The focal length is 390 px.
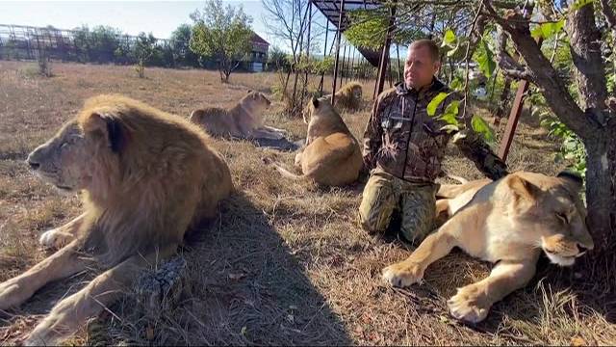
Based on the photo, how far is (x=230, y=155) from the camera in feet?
21.2

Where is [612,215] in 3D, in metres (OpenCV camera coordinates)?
(2.21, 0.30, 2.79)

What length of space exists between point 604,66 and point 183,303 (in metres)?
3.45

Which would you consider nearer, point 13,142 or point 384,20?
point 384,20

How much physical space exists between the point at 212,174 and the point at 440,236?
2.01 meters

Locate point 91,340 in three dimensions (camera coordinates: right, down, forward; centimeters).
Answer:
(-121, 93, 215)

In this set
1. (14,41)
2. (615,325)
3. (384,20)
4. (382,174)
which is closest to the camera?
(615,325)

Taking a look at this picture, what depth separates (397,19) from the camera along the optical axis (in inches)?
178

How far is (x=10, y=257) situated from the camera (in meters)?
2.92

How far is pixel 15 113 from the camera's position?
876cm

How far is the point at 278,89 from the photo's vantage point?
14.2 metres

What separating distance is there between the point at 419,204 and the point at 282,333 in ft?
5.92

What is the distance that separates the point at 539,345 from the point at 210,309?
204 cm

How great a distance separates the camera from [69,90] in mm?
13781

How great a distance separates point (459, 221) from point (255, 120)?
23.1 feet

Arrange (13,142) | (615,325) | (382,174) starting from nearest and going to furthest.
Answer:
1. (615,325)
2. (382,174)
3. (13,142)

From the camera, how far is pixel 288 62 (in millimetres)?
14383

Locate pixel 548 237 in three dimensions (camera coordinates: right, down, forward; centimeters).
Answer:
(158, 42, 253)

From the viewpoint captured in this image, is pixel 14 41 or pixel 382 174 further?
pixel 14 41

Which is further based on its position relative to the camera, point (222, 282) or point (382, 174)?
point (382, 174)

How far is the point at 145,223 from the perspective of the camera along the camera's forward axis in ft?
9.34

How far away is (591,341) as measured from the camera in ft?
7.70

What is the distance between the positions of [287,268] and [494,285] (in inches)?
58.4
